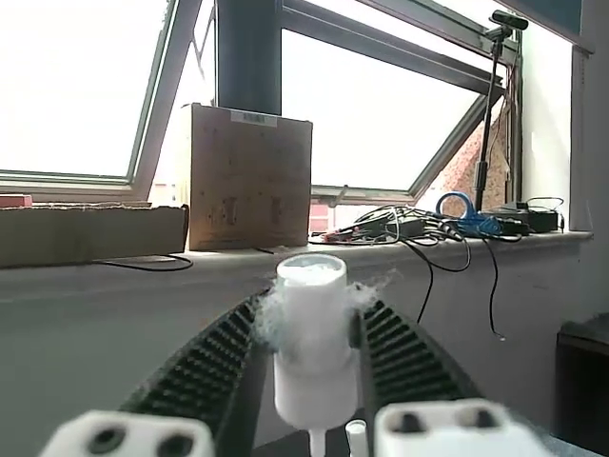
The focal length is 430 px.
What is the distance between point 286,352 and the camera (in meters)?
0.123

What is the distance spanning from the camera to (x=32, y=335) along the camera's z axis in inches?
16.17

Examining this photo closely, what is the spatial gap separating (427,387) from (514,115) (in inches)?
64.45

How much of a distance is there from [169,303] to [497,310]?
818 millimetres

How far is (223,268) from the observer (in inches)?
20.64

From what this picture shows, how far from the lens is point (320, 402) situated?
0.421ft

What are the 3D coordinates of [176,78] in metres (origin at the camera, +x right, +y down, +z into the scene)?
(-0.270, -0.314, 0.904)

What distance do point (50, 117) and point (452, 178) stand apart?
128.7 cm

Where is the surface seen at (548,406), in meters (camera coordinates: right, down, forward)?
(0.698, 0.509, 1.232)

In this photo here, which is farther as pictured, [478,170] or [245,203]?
[478,170]

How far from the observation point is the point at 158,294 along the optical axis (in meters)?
0.487

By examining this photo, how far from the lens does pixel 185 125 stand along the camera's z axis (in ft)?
1.941

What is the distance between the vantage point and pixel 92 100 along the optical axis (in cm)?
86.1

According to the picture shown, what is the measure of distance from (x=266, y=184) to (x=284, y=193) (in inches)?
1.32

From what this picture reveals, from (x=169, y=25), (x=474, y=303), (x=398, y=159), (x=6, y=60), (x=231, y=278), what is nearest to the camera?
(x=231, y=278)

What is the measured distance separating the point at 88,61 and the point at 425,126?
3.421 feet

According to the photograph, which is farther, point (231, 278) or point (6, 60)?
point (6, 60)

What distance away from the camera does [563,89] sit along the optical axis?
4.459 ft

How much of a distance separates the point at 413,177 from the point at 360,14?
70.1 cm

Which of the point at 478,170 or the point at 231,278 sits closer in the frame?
the point at 231,278

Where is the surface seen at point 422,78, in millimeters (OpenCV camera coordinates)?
(358, -459, 1319)

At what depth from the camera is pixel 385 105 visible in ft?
4.274

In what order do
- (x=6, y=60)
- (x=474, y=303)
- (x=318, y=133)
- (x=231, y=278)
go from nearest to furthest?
1. (x=231, y=278)
2. (x=6, y=60)
3. (x=474, y=303)
4. (x=318, y=133)
